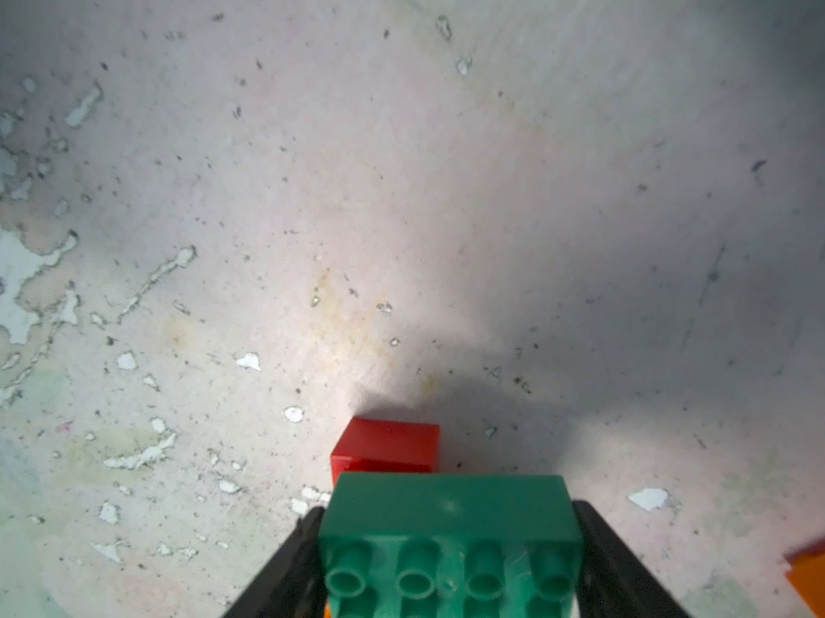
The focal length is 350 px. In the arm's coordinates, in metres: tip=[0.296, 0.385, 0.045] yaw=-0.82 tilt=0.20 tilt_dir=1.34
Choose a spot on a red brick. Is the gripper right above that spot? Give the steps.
Red brick: pixel (385, 447)
Going straight down, the gripper lands at: (442, 516)
Offset right in the image: about -0.020 m
Offset up in the image: about 0.006 m
Image right, in the arm's axes = (cos(yaw), sin(yaw)) = (cos(-0.82), sin(-0.82)) = (0.682, -0.731)
Image up, in the arm's axes = (-sin(yaw), cos(yaw)) = (0.731, 0.682)
Move = offset right * image right + offset up * image up = -0.020 * (0.682, -0.731) + 0.006 * (0.731, 0.682) = (-0.009, 0.019) m
Target = tip + move = (0.296, 0.385) + (-0.009, 0.019) = (0.287, 0.404) m
Distance to move = sqrt((-0.009)^2 + 0.019^2) = 0.021 m
Lined up (within 0.02 m)? 0.021 >= 0.02, so no
